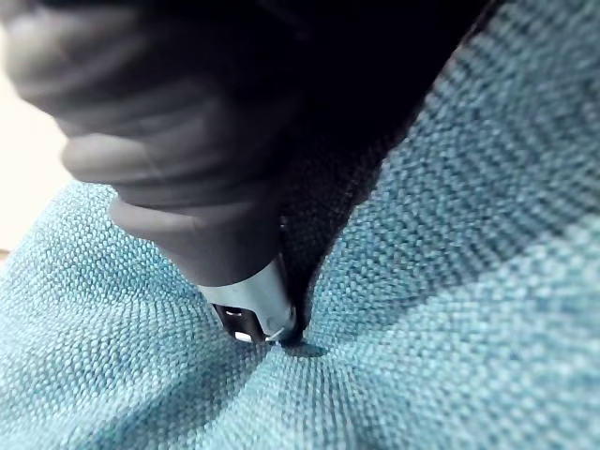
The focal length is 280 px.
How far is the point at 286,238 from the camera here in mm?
74

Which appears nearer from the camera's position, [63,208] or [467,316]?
[467,316]

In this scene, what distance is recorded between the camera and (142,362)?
7.4 cm

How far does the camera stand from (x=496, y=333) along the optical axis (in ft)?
0.138

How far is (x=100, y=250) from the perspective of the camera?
8.9cm

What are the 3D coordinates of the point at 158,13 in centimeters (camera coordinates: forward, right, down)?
(3.3, -1.6, -2.6)

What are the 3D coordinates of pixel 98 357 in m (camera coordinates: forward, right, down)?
(0.074, -0.051, 0.032)

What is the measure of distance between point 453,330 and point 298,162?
4.5 centimetres

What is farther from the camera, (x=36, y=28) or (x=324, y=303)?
(x=324, y=303)

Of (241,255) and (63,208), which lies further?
(63,208)

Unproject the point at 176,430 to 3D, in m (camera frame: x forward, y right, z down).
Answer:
(0.071, -0.029, 0.049)

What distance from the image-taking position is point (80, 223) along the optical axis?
3.34 inches

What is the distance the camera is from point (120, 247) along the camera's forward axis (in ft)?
0.290

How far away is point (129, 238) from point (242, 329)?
0.141 ft

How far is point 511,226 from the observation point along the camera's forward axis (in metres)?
0.042

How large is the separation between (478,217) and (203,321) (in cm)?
7.6

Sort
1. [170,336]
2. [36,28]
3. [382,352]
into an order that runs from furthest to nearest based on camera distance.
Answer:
[170,336], [382,352], [36,28]

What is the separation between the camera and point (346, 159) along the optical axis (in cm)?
6.5

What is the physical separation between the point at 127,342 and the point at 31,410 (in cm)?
2.7

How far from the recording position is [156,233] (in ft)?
0.199

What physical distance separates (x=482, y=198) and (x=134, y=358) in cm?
8.5

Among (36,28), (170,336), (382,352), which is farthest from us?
(170,336)

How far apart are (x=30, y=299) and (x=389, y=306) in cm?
11.0
